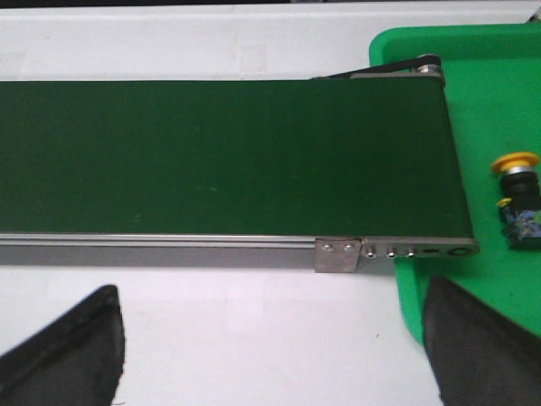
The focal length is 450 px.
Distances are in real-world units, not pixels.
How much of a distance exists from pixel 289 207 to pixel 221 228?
0.052 meters

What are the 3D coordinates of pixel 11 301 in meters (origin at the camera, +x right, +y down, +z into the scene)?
(-0.216, 0.082, 0.379)

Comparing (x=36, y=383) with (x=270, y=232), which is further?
(x=270, y=232)

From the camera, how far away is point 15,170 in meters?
0.356

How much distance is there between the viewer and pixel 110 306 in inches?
4.08

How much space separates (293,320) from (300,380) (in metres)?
0.043

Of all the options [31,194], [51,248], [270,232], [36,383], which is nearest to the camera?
[36,383]

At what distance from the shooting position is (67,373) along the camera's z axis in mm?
86

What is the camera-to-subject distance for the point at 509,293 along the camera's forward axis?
0.359 metres

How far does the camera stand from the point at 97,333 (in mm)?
98

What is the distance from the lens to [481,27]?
0.451 metres

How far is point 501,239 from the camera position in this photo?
1.242 ft

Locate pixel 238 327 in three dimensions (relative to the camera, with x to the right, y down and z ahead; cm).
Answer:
(-2.6, 9.9, 35.9)

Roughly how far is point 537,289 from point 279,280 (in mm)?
205

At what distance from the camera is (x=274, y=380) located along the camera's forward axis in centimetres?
34.0

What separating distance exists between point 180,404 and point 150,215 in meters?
0.141

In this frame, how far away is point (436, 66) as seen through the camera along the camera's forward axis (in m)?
0.382

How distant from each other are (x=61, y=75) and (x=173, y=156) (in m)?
0.226

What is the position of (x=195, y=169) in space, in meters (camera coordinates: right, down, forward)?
(-0.059, -0.026, 0.349)

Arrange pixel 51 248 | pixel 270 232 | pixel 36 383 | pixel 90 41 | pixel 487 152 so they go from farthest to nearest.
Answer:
1. pixel 90 41
2. pixel 487 152
3. pixel 51 248
4. pixel 270 232
5. pixel 36 383

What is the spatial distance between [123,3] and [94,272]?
0.341 meters

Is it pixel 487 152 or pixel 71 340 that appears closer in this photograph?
pixel 71 340
